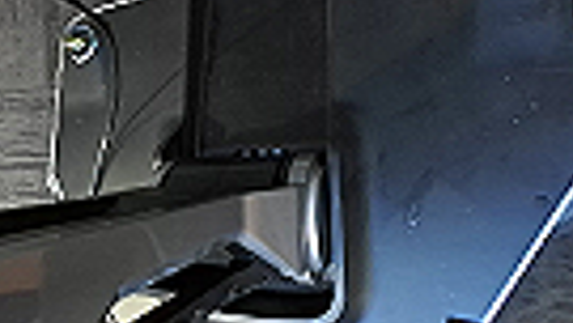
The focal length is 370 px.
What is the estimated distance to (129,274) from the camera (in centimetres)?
14.8

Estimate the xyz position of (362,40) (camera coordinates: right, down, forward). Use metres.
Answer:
(0.084, -0.134, 0.414)

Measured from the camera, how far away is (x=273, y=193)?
0.28m

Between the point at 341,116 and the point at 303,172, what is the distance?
10.3 cm

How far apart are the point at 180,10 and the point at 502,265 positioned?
1.562ft

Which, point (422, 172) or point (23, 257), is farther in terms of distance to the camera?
point (422, 172)

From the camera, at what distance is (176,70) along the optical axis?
1.581ft

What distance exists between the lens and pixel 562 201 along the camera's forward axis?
34.6 centimetres

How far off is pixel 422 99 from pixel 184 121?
0.927ft

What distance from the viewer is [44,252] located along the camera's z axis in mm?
117

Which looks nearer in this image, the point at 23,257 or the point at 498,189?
the point at 23,257

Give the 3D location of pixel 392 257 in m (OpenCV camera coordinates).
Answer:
(0.105, 0.095, 0.377)

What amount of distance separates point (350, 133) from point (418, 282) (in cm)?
16.2

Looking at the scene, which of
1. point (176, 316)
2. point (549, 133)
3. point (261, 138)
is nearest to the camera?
point (176, 316)

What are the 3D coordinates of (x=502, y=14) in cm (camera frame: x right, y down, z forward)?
(21.1, -14.4, 37.4)

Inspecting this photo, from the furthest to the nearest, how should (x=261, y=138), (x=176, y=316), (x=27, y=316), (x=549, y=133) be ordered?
1. (x=261, y=138)
2. (x=549, y=133)
3. (x=176, y=316)
4. (x=27, y=316)

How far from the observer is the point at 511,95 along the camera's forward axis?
36.6 centimetres

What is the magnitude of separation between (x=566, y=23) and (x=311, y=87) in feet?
0.82

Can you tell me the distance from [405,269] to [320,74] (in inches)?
9.43

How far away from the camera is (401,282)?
37.2cm

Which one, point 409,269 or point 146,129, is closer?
point 409,269

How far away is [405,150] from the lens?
38.8cm

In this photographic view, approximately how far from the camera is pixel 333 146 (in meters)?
0.37
